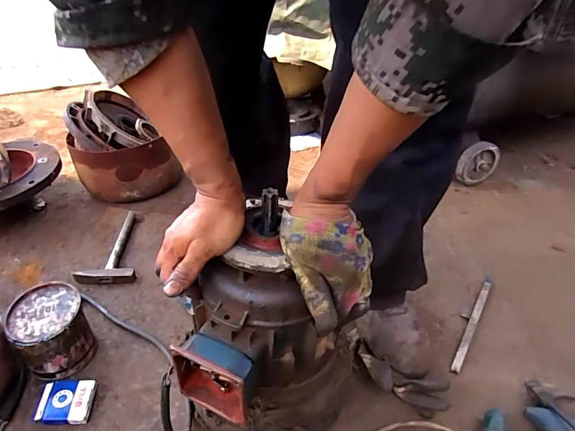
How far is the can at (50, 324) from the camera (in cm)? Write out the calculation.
Edges: (35, 286), (66, 378)
Real size: about 17.0 cm
Apparent size = sqrt((66 - 35)^2 + (378 - 286)^2) = 97 px
Focal length: about 380 px
Distance = focal length * real size / apparent size = 380 * 17.0 / 97 = 66.6 cm
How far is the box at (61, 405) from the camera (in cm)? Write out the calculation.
Edges: (38, 402), (93, 402)
Real size: about 8.7 cm
Apparent size = 93 - 38 = 55 px
Distance = focal length * real size / apparent size = 380 * 8.7 / 55 = 60.1 cm
